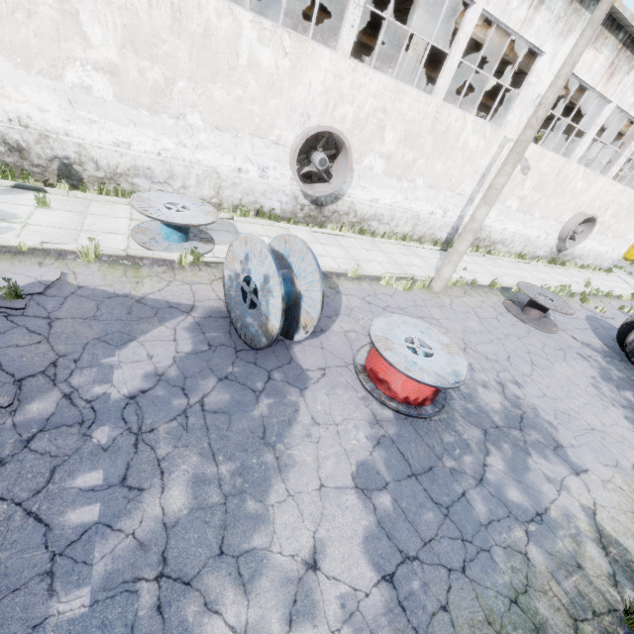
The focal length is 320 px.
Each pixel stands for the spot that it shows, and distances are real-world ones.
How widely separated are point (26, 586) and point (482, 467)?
19.9 feet

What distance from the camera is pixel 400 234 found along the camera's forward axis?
49.1 feet

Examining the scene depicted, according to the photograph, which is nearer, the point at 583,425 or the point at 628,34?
the point at 583,425

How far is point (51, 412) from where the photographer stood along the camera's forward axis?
4062 millimetres

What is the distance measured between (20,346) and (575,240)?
2642cm

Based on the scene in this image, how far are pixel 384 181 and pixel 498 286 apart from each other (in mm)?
6620

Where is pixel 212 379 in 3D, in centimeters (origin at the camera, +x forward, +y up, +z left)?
(523, -104, 173)

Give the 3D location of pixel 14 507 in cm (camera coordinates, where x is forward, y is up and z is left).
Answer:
(322, -194, 307)

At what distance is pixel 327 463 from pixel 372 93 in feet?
37.7

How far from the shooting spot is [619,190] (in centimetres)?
1917

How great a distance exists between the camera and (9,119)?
26.0 ft

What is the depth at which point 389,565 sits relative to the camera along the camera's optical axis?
382cm

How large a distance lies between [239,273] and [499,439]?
592 centimetres

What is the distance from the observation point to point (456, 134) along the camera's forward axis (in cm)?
1275

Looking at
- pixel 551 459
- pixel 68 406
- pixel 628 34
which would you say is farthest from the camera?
pixel 628 34

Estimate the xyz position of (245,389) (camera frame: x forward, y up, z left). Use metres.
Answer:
(5.27, -1.21, 1.19)

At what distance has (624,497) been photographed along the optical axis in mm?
5902

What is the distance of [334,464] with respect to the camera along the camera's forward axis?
4.68m

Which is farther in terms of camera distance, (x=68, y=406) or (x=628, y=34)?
(x=628, y=34)

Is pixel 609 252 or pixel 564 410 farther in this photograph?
pixel 609 252

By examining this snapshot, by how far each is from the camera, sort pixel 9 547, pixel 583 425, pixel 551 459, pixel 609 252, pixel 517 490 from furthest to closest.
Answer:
pixel 609 252
pixel 583 425
pixel 551 459
pixel 517 490
pixel 9 547

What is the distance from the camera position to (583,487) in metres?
5.79

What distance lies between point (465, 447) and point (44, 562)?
19.4 feet
